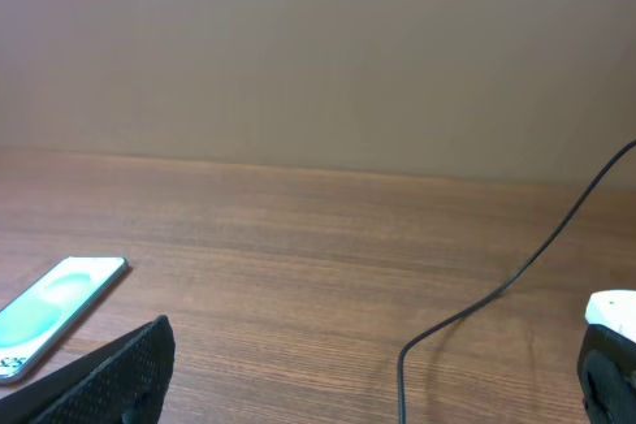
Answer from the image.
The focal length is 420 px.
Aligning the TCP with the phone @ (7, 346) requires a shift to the left.
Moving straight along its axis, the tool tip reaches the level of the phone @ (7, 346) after 17 centimeters.
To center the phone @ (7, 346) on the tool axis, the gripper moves 28 centimeters left and 17 centimeters down.
